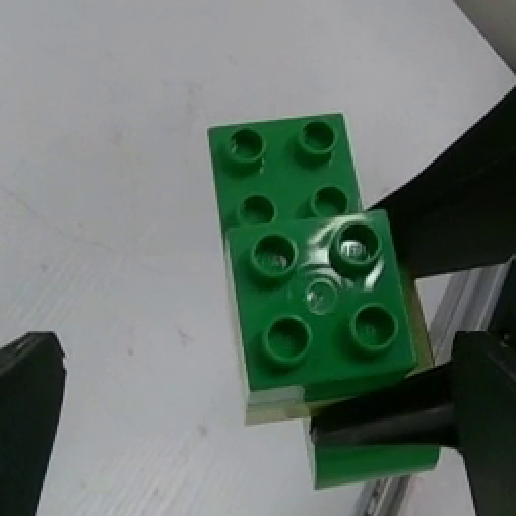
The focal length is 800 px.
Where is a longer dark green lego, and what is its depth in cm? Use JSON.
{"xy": [283, 169], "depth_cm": 17.6}
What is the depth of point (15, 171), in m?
0.414
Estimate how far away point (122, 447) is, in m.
0.411
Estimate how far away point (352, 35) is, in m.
0.604
